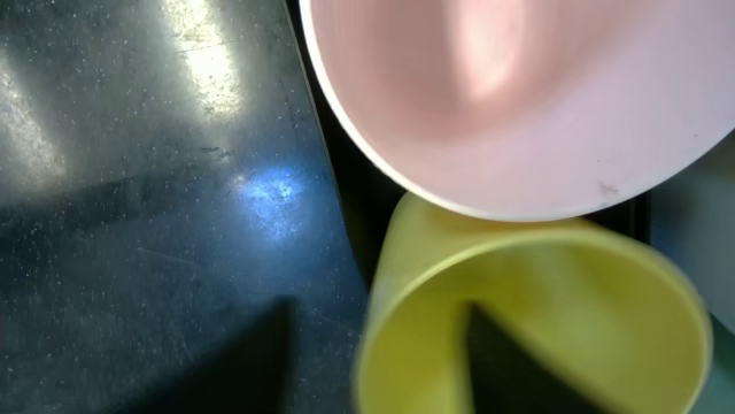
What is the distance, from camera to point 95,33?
6.06 inches

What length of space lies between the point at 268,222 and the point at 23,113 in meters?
0.115

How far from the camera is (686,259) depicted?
0.436ft

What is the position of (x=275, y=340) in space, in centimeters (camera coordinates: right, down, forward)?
(-1.9, 2.9, 8.0)

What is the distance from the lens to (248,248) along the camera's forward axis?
18.3 centimetres

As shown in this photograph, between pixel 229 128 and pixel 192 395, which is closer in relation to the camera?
pixel 192 395

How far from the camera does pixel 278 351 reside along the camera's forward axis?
3.27 inches

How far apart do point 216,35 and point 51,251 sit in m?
0.135

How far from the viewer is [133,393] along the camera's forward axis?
210 millimetres

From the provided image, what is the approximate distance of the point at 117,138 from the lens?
0.547 feet

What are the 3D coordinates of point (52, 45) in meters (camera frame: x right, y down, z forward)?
(-0.130, -0.069, 0.155)

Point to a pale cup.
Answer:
[517,105]

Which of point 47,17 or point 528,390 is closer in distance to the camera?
point 528,390

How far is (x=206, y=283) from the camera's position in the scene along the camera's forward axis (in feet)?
0.619

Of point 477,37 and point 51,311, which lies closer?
point 477,37

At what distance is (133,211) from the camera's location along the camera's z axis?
17.5 cm

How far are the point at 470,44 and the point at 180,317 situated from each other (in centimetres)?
18.9

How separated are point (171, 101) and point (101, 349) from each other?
0.463ft
